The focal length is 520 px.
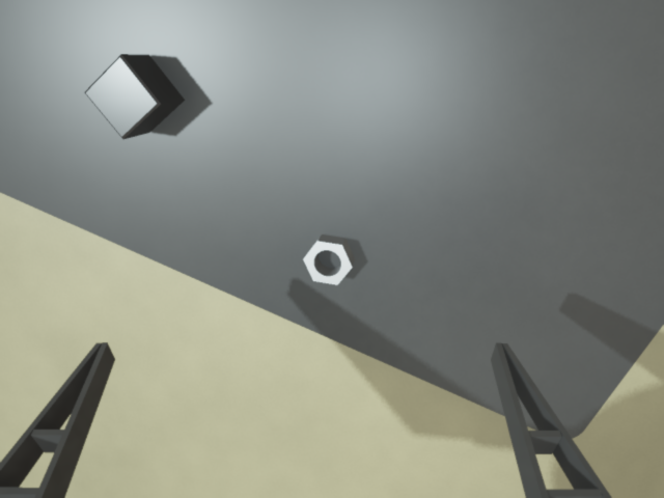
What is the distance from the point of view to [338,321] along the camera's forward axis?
0.210 m

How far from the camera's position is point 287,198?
0.197 m

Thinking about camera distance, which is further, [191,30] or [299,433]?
[299,433]

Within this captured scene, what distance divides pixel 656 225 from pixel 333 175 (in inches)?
4.39

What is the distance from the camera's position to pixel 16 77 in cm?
20.0

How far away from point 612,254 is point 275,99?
0.427 ft

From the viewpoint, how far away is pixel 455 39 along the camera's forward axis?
16.8 centimetres

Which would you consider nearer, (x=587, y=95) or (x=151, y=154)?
(x=587, y=95)

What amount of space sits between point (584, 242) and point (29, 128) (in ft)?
0.703

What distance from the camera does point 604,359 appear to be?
0.641 ft

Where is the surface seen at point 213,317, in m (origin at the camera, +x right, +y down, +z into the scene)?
(-0.051, 0.030, 0.224)

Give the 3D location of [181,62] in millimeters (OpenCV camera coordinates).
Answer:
(-54, -67, 187)

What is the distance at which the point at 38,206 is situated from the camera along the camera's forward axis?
0.218 m

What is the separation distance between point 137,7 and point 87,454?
0.214 metres

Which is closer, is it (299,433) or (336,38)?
(336,38)

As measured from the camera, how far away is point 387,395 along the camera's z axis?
8.69 inches

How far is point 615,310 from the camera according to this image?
188mm
